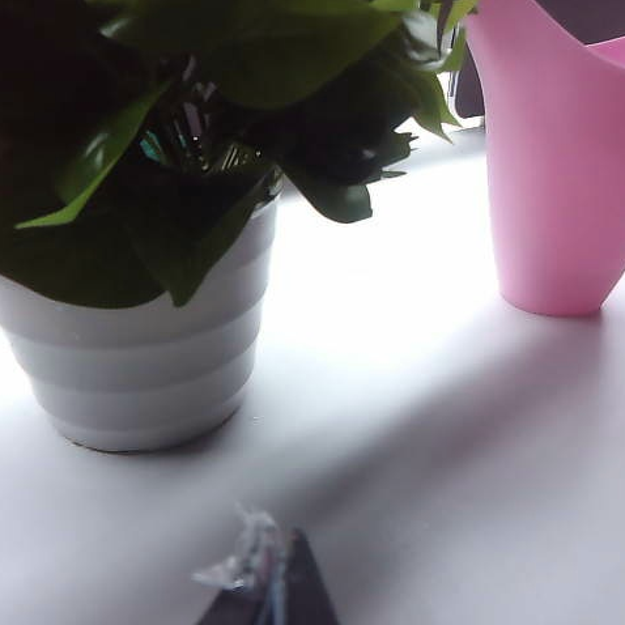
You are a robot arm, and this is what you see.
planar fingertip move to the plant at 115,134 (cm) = left: 4.7; up: 4.6
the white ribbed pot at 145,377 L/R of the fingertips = left
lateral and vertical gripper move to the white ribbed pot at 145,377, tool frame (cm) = left: 8.4; down: 8.4
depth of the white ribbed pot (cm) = 28.2
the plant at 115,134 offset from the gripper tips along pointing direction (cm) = 8.7
